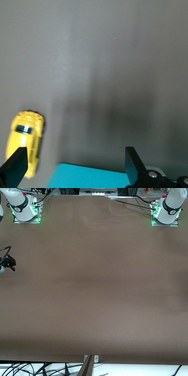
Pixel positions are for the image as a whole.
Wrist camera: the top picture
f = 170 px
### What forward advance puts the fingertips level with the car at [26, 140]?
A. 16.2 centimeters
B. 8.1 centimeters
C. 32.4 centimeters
B

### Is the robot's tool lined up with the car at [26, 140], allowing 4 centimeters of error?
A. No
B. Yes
A

